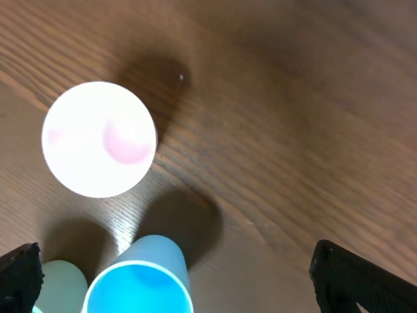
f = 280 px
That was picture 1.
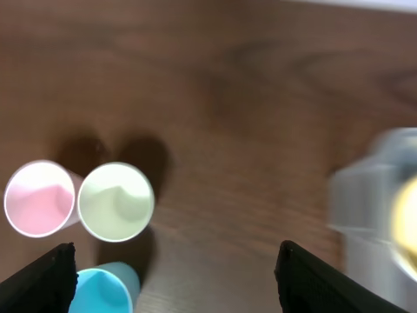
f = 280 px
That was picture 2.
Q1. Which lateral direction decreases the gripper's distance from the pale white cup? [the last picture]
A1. left

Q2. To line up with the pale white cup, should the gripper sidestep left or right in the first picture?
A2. left

